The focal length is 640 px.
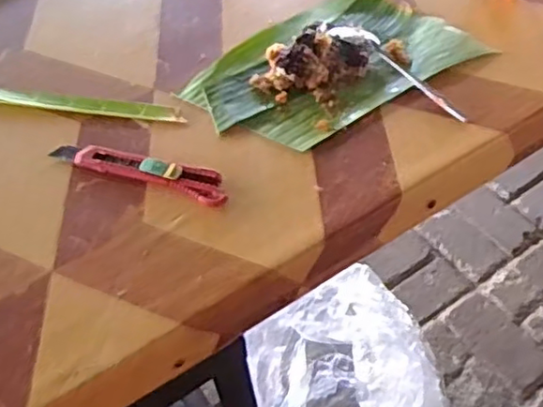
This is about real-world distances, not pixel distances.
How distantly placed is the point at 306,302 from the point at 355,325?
0.554 ft

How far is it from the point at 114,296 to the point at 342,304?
1.836 feet

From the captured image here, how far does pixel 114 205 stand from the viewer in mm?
532

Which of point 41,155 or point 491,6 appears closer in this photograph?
point 41,155

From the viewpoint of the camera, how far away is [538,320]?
1234 millimetres

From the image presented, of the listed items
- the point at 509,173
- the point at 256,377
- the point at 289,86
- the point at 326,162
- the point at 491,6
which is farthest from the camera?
the point at 509,173

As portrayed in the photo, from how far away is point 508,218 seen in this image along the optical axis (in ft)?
4.520

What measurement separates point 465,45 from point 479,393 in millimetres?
735

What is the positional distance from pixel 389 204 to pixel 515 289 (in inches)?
34.19

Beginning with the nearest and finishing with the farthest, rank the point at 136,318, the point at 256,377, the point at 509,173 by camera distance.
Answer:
the point at 136,318
the point at 256,377
the point at 509,173

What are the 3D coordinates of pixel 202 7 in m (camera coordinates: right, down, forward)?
(-0.076, -0.217, 0.708)

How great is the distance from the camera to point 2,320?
47.1cm

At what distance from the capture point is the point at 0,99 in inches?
25.07

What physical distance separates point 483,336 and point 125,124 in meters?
0.890

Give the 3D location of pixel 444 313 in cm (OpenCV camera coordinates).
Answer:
(33.9, 21.6, 125.2)

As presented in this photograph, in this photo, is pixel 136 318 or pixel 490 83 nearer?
pixel 136 318

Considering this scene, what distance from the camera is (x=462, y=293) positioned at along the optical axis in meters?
1.285

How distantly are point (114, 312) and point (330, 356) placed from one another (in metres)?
0.805

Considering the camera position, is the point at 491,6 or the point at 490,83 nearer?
the point at 490,83

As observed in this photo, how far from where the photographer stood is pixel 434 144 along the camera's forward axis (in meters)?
0.556

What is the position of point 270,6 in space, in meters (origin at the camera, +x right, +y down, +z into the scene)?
(-0.001, -0.215, 0.700)

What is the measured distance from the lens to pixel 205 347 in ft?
1.631

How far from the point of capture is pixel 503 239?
4.429 feet
